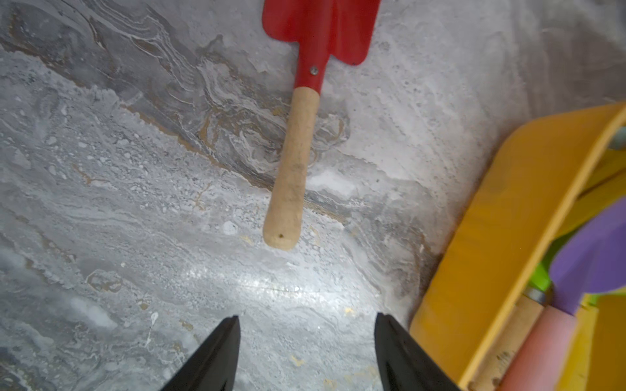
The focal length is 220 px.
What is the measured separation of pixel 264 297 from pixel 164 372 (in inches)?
3.84

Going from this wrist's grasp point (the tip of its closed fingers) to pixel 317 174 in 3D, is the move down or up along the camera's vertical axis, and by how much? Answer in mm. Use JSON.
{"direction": "up", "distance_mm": 68}

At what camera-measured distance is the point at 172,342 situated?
0.554ft

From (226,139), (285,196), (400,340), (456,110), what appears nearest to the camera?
(400,340)

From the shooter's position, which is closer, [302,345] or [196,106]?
[196,106]

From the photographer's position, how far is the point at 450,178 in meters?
0.176

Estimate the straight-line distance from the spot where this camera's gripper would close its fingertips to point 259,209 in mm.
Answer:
84

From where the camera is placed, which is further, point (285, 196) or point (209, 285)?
point (209, 285)

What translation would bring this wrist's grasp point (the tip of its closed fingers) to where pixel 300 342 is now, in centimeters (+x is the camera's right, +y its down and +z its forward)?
(-0.6, 6.4, 9.3)

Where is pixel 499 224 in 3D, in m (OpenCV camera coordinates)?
(0.130, 0.016, 0.148)

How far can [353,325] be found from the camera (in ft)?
0.632

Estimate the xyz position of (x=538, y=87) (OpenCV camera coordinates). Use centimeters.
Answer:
(18.1, -8.2, 17.1)

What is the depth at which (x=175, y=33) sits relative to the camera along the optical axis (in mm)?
128

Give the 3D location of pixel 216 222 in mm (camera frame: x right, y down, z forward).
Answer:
(-64, 15, 155)

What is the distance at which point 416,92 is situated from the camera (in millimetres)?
157

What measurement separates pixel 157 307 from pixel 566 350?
297mm

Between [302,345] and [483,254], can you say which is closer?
[483,254]

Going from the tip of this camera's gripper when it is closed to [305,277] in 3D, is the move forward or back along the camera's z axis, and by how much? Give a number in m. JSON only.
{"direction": "forward", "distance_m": 0.080}

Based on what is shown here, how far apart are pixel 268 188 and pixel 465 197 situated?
0.162 metres

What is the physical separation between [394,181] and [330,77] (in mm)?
85

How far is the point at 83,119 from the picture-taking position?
0.130m

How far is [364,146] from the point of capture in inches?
6.31

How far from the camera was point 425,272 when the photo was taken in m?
0.193

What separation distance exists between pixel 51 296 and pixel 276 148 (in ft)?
0.586

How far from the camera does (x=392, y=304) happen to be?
19.5 centimetres

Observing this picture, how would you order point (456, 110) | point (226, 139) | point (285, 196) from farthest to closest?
1. point (456, 110)
2. point (226, 139)
3. point (285, 196)

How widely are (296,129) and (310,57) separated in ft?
0.147
